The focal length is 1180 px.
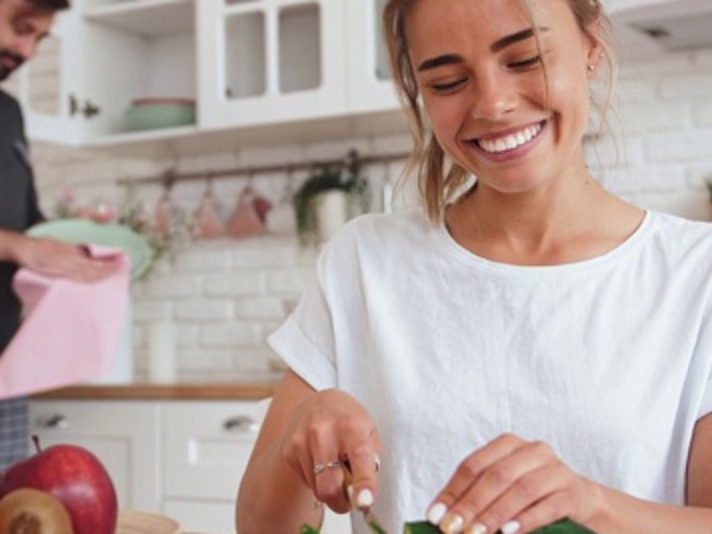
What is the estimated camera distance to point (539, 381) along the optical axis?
1338 millimetres

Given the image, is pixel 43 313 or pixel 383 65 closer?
pixel 43 313

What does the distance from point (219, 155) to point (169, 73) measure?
0.38 metres

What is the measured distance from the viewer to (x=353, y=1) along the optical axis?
124 inches

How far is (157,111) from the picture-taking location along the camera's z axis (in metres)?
3.45

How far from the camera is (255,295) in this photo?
355cm

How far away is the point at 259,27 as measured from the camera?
3361mm

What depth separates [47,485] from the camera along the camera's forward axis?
2.53ft

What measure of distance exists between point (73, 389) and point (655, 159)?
1.63m

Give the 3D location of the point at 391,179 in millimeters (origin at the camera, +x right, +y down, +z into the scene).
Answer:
(100, -253, 3396)

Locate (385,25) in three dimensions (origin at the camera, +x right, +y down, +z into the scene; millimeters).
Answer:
(36, -302, 1477)

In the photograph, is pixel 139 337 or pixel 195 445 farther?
pixel 139 337

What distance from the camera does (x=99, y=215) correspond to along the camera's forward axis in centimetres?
309

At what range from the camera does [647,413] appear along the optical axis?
4.24 feet

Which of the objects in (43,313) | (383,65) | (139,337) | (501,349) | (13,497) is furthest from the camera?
(139,337)

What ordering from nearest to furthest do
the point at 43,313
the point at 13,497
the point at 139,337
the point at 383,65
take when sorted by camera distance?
the point at 13,497
the point at 43,313
the point at 383,65
the point at 139,337

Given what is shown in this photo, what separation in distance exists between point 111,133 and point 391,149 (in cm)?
90

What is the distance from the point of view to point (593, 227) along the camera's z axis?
1.43m

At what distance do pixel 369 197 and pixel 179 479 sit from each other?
98 centimetres

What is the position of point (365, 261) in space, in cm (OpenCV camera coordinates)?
(1, -1, 150)

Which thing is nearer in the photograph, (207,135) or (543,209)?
(543,209)

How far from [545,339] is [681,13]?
5.29ft

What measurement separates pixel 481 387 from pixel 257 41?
7.19ft
